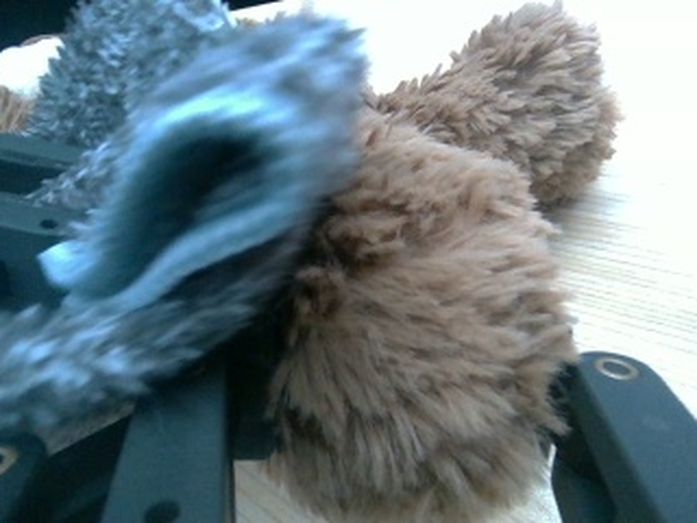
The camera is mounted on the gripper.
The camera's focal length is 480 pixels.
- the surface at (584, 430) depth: 2.6 in.
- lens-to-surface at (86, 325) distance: 2.5 in.
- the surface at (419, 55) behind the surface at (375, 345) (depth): 10.0 in.
